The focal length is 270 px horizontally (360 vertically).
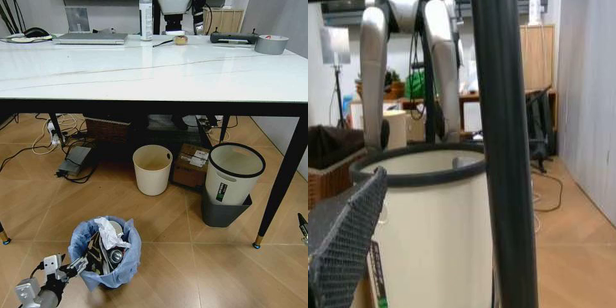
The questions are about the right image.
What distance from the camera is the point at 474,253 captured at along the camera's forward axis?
37.8 centimetres

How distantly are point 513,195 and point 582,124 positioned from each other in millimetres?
1479

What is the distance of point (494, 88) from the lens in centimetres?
27.1

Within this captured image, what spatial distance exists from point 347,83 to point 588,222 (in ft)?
7.769

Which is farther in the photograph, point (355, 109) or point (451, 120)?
point (355, 109)

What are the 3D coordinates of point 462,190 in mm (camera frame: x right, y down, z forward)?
(1, 35, 350)

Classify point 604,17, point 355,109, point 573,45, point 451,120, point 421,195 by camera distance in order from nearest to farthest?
1. point 421,195
2. point 451,120
3. point 604,17
4. point 573,45
5. point 355,109

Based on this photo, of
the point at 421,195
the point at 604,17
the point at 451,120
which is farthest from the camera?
the point at 604,17

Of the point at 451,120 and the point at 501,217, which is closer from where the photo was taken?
the point at 501,217

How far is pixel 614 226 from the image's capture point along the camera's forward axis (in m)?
1.170

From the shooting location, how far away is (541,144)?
182.4cm

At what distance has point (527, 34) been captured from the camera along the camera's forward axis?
7.087 feet

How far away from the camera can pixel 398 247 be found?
1.168ft

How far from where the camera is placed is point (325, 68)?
2733mm

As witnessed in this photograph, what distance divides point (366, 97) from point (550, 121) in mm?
1527

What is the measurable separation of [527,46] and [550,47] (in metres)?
0.196

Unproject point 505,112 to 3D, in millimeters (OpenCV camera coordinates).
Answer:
(45, -31, 271)

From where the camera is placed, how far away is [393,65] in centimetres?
262.5

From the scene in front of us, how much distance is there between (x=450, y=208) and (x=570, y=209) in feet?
3.814

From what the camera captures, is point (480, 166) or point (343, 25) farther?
point (343, 25)

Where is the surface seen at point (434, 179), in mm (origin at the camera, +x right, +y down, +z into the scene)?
(-33, 23, 332)

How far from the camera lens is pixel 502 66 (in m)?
0.268

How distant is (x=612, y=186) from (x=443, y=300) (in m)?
1.095
